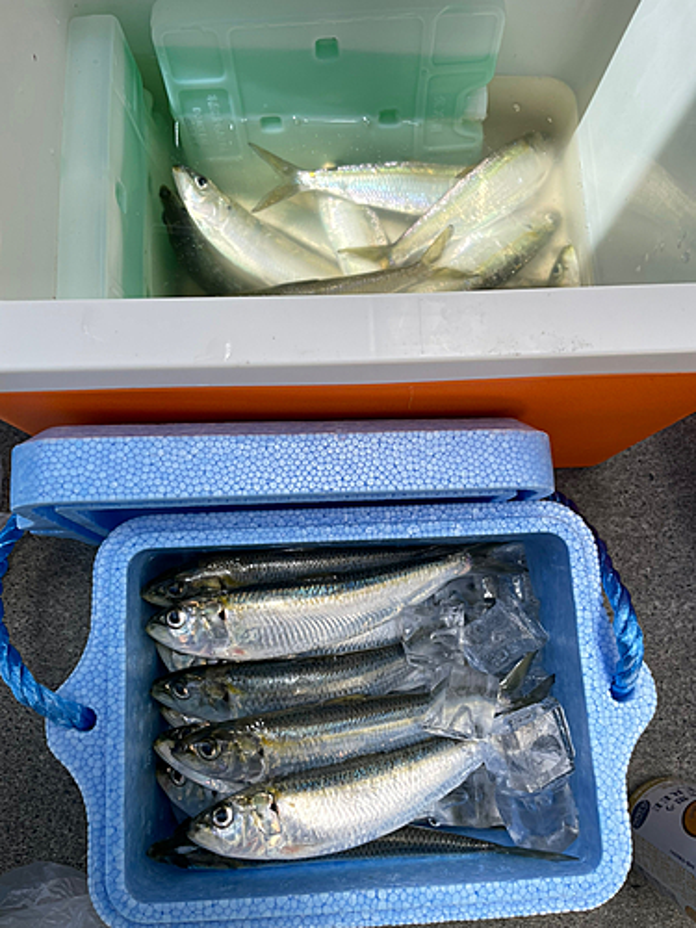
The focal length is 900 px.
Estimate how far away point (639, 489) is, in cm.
64.0
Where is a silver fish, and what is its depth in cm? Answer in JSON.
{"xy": [377, 847], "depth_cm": 45.8}
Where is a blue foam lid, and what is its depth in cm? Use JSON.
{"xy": [268, 468], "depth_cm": 42.5}
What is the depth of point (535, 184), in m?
0.62
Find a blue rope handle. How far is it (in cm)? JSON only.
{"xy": [620, 615], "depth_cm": 42.3}
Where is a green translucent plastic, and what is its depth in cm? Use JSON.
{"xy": [108, 171], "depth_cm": 54.7}
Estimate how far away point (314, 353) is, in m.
0.40
